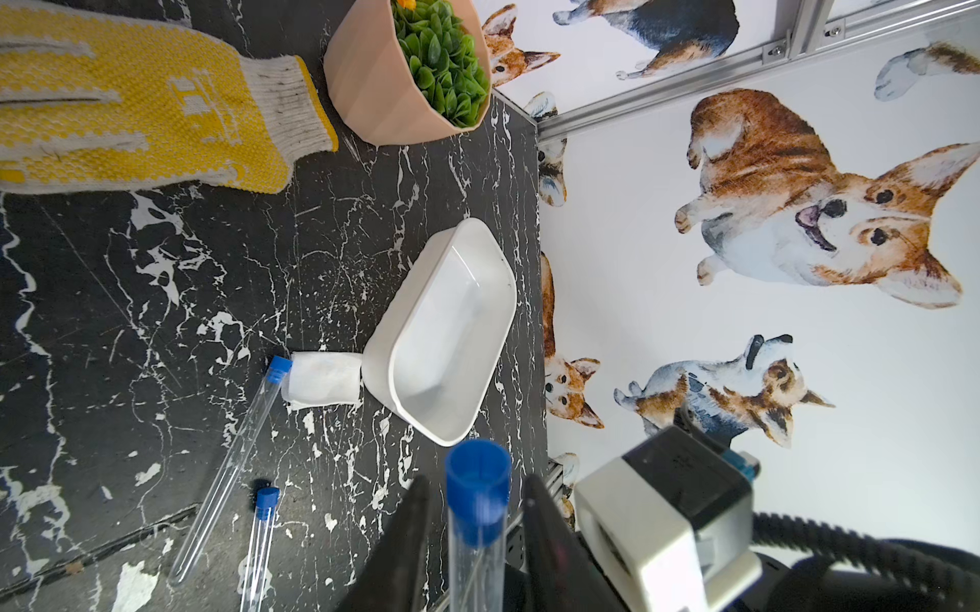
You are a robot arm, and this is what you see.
If the yellow glove were pushed straight away from the white wipe, which way would it move from the camera's view, right or left?
Answer:
left
To set a cup down as far from the yellow glove as possible, which side of the image should it go on, right or left?
Answer:
right
